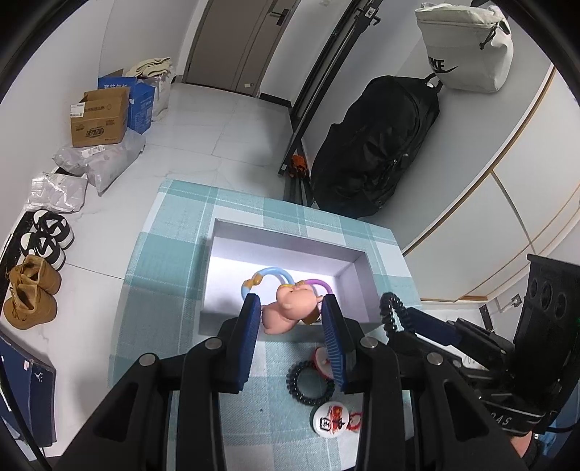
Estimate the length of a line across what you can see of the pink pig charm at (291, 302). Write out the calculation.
Actual span ~ 3.6 cm
Endpoints: (264, 332), (309, 284)
Apparent span = sqrt((309 - 264)**2 + (332 - 284)**2) = 66 px
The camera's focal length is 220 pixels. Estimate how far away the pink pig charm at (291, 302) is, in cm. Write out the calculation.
Depth = focal length * actual span / apparent span = 220 * 3.6 / 66 = 12.0 cm
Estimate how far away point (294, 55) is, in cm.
164.0
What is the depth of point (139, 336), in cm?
16.2
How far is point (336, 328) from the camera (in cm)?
8.8
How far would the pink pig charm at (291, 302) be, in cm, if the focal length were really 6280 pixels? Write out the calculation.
Depth = focal length * actual span / apparent span = 6280 * 3.6 / 66 = 342.5 cm
